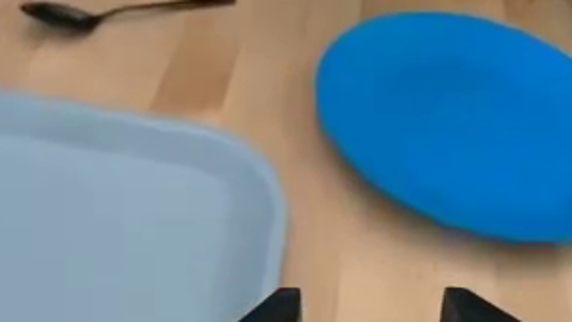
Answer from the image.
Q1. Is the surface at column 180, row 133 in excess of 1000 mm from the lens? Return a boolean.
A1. false

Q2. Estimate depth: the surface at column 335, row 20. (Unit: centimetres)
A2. 56.6

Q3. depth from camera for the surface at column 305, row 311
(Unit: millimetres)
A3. 343

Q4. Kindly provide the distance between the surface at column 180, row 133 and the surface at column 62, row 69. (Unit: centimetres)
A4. 12.6

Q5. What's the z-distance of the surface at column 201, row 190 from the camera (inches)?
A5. 15.5

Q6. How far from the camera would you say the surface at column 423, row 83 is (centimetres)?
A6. 51.1

